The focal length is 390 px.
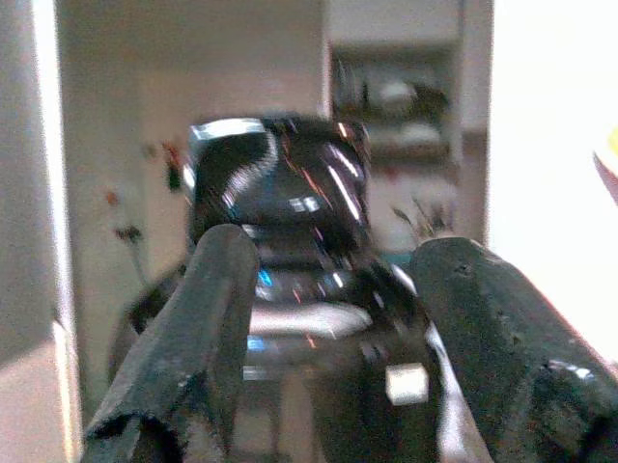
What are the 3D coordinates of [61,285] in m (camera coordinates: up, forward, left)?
(-0.109, 0.686, 0.434)

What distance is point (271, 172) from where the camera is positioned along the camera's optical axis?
1.03 metres

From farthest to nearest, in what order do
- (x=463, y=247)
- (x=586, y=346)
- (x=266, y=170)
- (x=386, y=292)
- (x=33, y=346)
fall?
1. (x=266, y=170)
2. (x=386, y=292)
3. (x=33, y=346)
4. (x=463, y=247)
5. (x=586, y=346)

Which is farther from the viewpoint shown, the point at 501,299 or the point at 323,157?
the point at 323,157

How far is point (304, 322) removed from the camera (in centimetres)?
75.7

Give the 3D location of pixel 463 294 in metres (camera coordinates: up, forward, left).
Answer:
(-0.014, 0.079, -0.031)

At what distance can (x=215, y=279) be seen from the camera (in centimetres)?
7.3

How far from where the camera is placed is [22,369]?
1.996 ft

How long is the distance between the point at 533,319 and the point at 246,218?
0.95 meters

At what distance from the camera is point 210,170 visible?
1.04 meters

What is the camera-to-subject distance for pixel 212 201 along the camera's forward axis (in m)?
1.01

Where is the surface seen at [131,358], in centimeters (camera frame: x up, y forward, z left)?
(-2.1, 6.1, 2.8)

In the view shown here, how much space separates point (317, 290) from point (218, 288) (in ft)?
2.87

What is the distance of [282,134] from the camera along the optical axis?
1077mm

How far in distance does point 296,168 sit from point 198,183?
26.5cm

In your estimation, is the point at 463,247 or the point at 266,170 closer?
the point at 463,247

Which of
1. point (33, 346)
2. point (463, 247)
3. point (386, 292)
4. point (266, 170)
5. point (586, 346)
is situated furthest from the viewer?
point (266, 170)

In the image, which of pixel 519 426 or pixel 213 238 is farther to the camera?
pixel 213 238

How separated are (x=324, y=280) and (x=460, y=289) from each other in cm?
88.4

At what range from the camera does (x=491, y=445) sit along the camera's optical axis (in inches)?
2.71

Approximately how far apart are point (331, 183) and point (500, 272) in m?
0.96

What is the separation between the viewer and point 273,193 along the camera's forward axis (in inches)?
39.59
